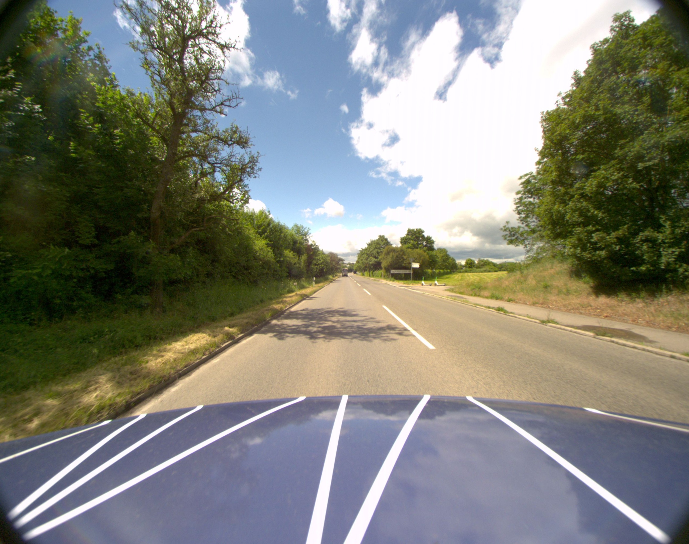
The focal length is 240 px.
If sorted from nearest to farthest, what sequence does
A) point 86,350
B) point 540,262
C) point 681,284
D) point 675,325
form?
1. point 86,350
2. point 675,325
3. point 681,284
4. point 540,262

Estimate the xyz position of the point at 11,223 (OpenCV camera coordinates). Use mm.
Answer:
(-7295, -1118, 5274)

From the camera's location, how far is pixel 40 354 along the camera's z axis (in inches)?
182

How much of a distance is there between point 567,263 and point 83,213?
19971 mm

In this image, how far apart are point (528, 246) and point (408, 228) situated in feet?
185

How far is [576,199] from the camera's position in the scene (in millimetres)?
9450

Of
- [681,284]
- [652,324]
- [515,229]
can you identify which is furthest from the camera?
[515,229]

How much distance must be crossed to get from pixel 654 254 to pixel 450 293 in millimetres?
10973

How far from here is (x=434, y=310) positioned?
416 inches

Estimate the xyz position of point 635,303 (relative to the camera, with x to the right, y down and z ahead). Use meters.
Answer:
(9.55, 0.95, 7.98)

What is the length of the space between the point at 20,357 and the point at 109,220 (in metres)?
4.11

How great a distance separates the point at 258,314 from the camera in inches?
363

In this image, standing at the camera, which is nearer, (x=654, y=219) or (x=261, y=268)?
(x=654, y=219)

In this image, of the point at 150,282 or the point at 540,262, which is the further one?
the point at 540,262

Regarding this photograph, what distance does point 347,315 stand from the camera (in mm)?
9463

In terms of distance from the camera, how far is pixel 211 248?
11526 millimetres

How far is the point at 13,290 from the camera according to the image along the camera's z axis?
4616mm

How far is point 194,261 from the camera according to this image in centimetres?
953

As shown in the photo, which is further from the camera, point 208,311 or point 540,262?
point 540,262

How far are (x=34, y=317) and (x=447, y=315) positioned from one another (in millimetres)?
11869

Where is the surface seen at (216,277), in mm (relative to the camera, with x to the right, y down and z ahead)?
(-7022, 131, 13108)

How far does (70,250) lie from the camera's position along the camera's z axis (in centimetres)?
701

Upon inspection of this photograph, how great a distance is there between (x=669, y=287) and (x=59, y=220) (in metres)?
17.6
